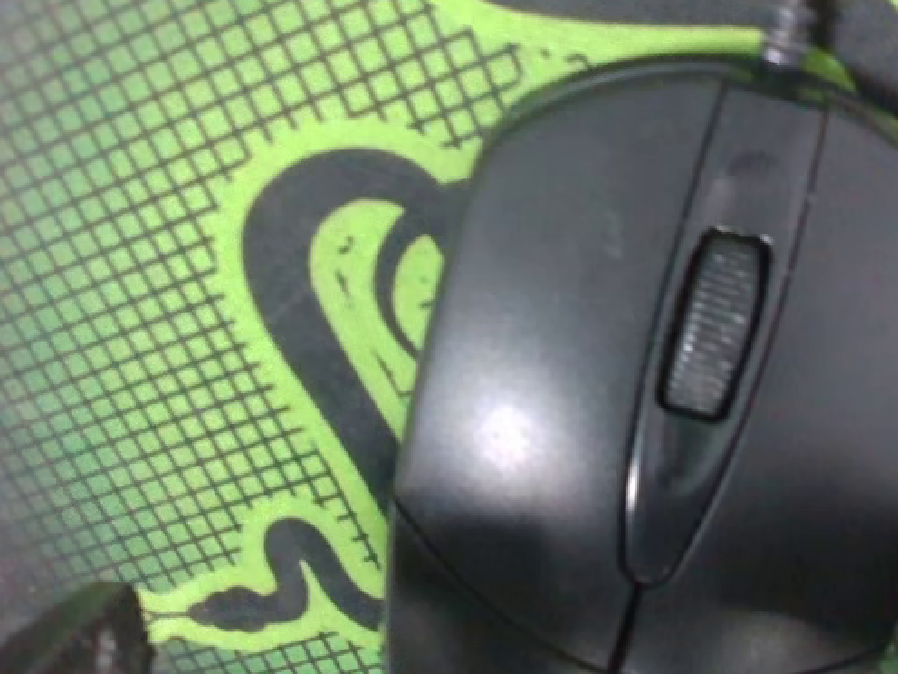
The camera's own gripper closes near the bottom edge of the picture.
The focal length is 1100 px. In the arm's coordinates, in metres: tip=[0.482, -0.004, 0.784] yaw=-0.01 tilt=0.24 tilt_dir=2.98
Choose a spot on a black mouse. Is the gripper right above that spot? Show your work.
Black mouse: at (536, 397)
Spot straight below the gripper: (544, 654)
Error right in the picture ≈ -0.003 m
Error up in the picture ≈ 0.027 m
Picture right, in the arm's axes = (cos(yaw), sin(yaw)) = (cos(-0.01), sin(-0.01)) = (1.000, -0.010)
Picture up, in the arm's axes = (-sin(yaw), cos(yaw)) = (0.010, 1.000)
Move = error right · picture right + error up · picture up = -0.003 · (1.000, -0.010) + 0.027 · (0.010, 1.000) = (-0.003, 0.027) m
Target = tip + move = (0.482, -0.004) + (-0.003, 0.027) = (0.479, 0.023) m
Length of the move = √((-0.003)² + 0.027²) = 0.027 m
Lined up (within 0.02 m)? 0.027 ≥ 0.02, so no
